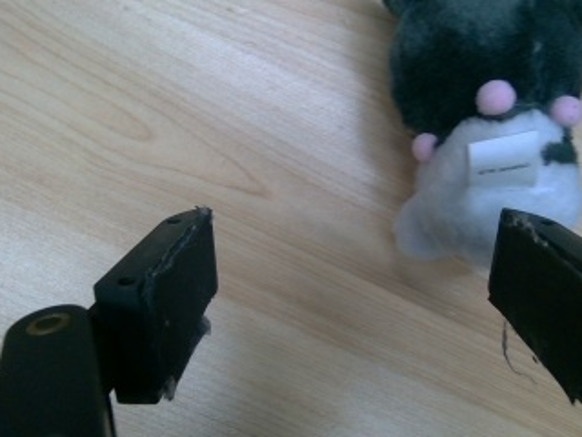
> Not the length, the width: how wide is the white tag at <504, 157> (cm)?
1.8 cm
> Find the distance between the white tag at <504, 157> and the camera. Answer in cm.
10.1 cm
